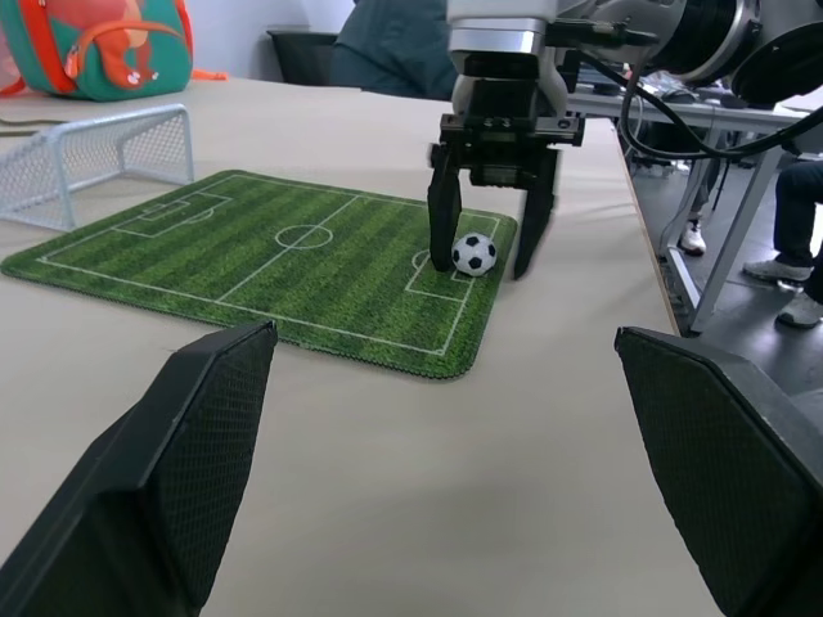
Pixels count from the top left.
Camera-to-soccer ball range? Round it. -> 27 cm
Please check if the soccer ball's width goes beyond 4 cm. -> nope
